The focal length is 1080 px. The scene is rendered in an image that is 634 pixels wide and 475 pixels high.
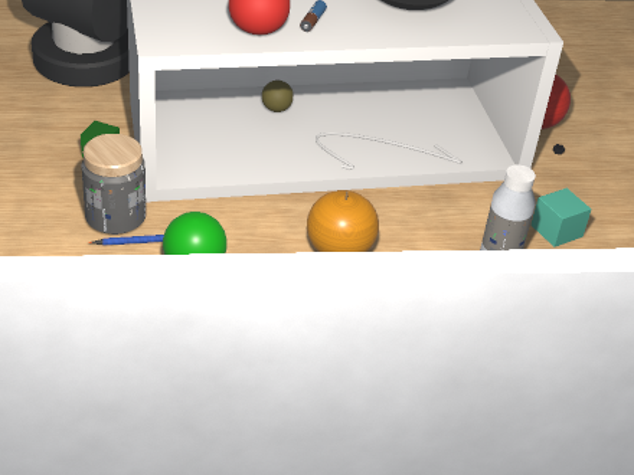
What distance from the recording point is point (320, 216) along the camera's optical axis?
112.4 cm

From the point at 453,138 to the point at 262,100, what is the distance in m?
0.239

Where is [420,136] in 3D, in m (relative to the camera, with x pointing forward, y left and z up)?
(1.326, -0.127, 0.125)

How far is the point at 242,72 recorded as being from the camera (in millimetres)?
1362

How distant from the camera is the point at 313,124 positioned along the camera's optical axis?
1326 millimetres

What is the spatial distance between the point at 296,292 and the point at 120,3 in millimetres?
843

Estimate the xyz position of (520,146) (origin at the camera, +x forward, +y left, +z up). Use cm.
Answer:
(127.5, -24.1, 10.8)

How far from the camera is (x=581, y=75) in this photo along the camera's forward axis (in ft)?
4.916

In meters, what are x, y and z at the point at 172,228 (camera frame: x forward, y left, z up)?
(1.094, 0.147, 0.010)

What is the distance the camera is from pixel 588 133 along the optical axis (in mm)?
1391

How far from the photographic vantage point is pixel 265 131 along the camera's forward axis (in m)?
1.306

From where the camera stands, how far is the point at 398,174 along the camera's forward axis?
1262 mm

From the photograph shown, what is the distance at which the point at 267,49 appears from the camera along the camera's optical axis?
1120 millimetres

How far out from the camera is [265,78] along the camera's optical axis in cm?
137.5
